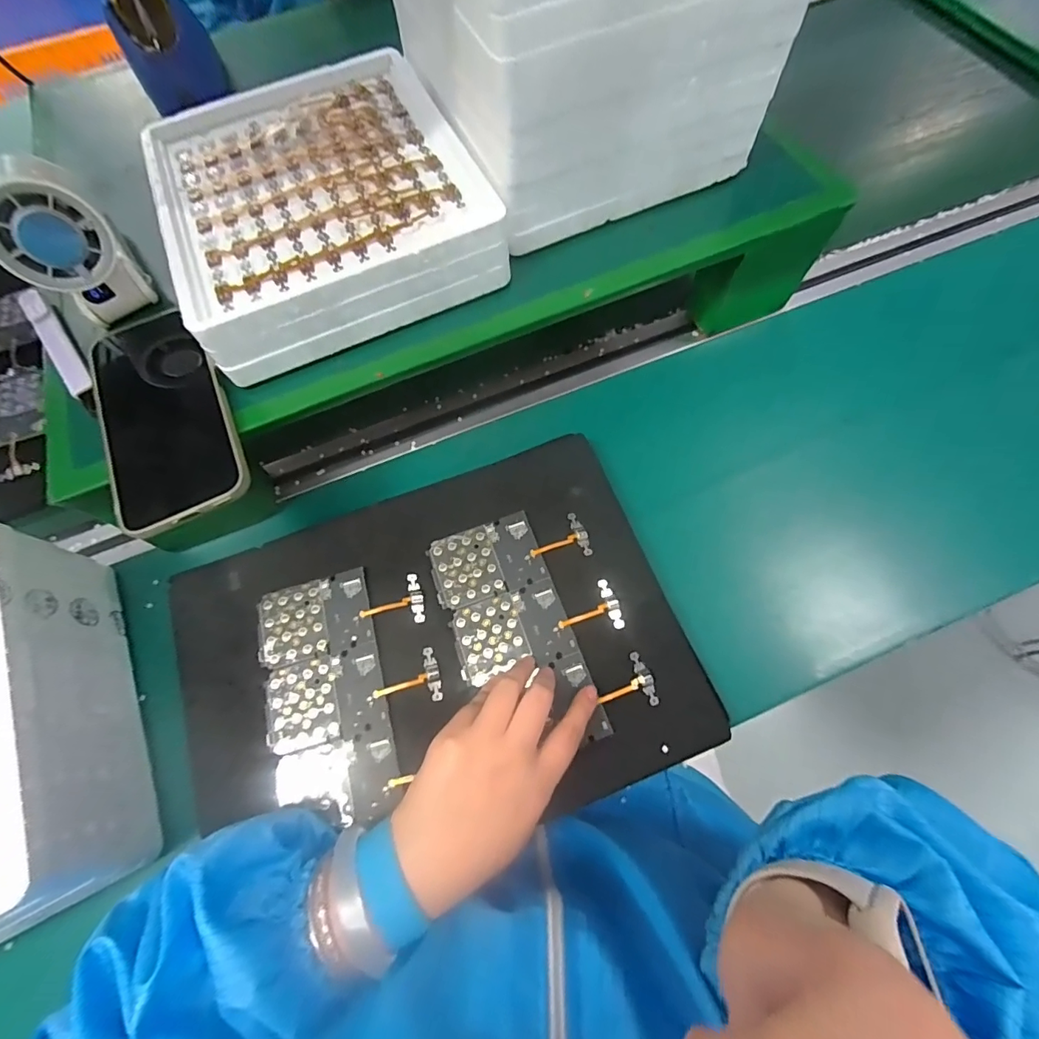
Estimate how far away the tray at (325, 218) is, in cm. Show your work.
Edges: (178, 309), (498, 195)
Physical span ≈ 24.6 cm
Span in the image = sqrt((498 - 178)^2 + (309 - 195)^2) = 340 px
Focal length ≈ 480 px
Distance from the camera = focal length * physical span / span in the image = 480 * 24.6 / 340 = 34.7 cm
